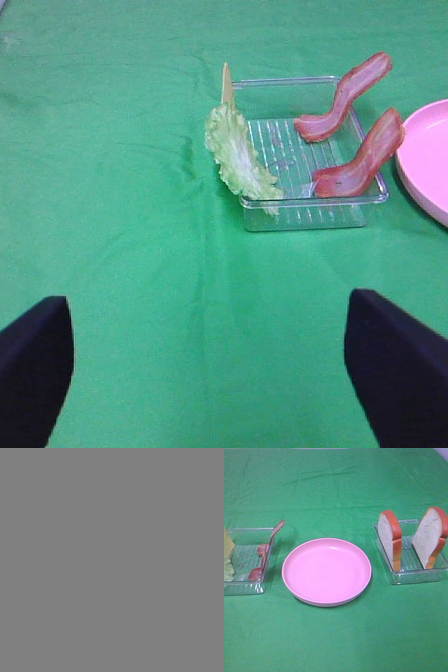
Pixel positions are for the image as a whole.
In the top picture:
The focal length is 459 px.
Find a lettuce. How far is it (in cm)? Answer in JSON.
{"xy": [238, 161], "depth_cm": 43.0}
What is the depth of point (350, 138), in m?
0.51
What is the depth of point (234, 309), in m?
0.40
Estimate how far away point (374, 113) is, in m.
0.57
